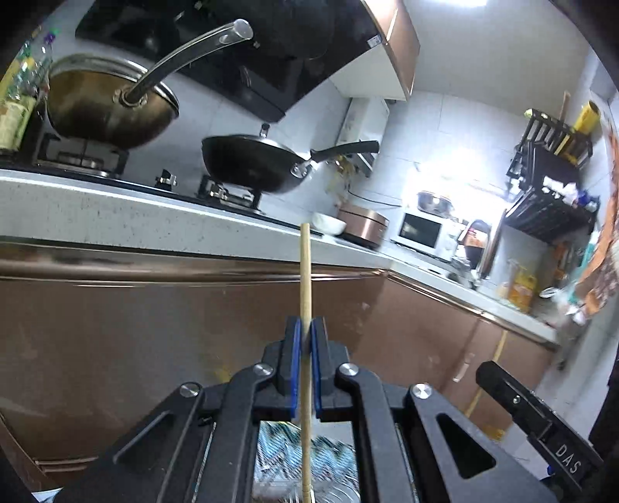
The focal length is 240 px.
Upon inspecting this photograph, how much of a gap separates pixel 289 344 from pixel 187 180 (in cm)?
80.0

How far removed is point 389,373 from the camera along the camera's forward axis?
90.9 centimetres

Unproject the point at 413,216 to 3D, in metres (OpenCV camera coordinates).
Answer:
(0.687, -0.280, 1.391)

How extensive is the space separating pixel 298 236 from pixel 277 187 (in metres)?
0.29

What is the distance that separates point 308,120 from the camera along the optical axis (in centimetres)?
106.0

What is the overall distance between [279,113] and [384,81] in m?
0.59

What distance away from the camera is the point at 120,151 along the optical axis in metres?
0.33

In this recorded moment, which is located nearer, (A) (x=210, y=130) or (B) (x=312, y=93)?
(A) (x=210, y=130)

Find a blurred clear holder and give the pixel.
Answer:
[279,472]

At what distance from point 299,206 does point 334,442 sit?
1097mm

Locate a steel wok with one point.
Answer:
[108,105]

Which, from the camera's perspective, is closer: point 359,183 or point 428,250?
point 428,250

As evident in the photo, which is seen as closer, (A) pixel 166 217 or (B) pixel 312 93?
(A) pixel 166 217

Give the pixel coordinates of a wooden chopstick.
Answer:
[305, 271]

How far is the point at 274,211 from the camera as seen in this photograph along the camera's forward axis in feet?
3.64

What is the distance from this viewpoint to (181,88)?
0.54 meters

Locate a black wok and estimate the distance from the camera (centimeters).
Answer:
(255,163), 50.7 centimeters

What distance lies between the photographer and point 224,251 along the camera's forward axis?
10.16 inches

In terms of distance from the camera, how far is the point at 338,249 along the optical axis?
48.2cm

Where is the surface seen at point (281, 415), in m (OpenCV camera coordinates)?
(-0.008, 0.052, 0.067)

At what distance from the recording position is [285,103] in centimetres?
78.0
